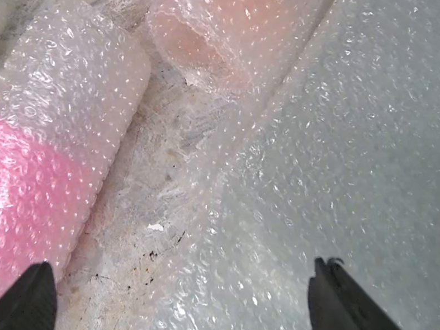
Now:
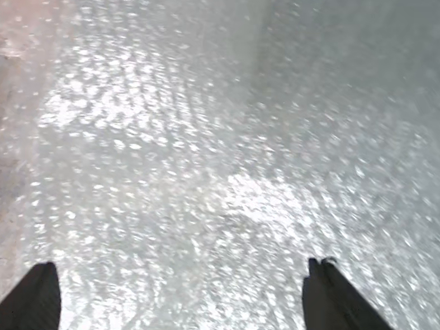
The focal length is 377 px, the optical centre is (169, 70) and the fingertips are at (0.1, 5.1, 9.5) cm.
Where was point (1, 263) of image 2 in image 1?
[108, 285]
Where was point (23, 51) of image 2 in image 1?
[221, 89]
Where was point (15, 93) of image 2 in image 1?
[183, 122]
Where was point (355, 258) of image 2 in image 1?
out of view
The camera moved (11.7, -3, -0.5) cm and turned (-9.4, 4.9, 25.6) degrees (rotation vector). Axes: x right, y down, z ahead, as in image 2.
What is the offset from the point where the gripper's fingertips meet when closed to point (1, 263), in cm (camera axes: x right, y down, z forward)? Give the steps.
Match in image 1: (108, 285)
Lens distortion: small
Corrected for the turn = (108, 285) rotated by (9.4, -4.9, -25.6) degrees = (161, 224)
Shift in x = 161 - 1 = 160 px
Pixels from centre = 161 - 169 = -8 px
Depth = (focal length · move right - pixels from centre · move ahead) / shift = (377 · 11.7 - (-8) · (-0.5)) / 160 = (4410.9 - 4) / 160 = 4406.9 / 160 = 27.5 cm
Right of the camera ≈ -12.3 cm
Down from the camera ≈ 13.2 cm
From the fingertips = (right, down, depth) - fingertips = (-12.3, 13.2, 27.5) - (0.1, 5.1, 9.5) = (-12.4, 8.1, 18.0) cm
If I closed now, would that point be between the fingertips? no
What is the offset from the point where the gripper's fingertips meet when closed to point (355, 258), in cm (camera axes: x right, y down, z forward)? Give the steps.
Match in image 1: out of view, so can't triangulate
Depth ≈ 21.0 cm
Right of the camera ≈ 10.4 cm
Down from the camera ≈ 9.8 cm
From the fingertips = (right, down, depth) - fingertips = (10.4, 9.8, 21.0) - (0.1, 5.1, 9.5) = (10.3, 4.7, 11.5) cm
If I closed now, would that point be between the fingertips? no
